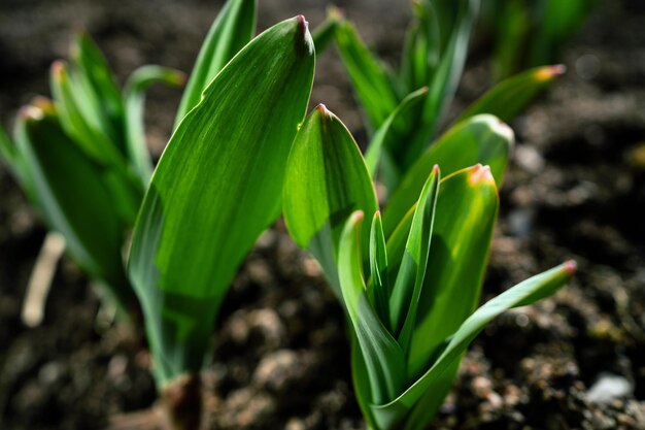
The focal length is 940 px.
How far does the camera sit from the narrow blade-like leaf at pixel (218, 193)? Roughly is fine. roughly 26 cm
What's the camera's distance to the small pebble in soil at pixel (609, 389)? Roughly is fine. roughly 32 cm
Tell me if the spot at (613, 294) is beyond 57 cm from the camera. no
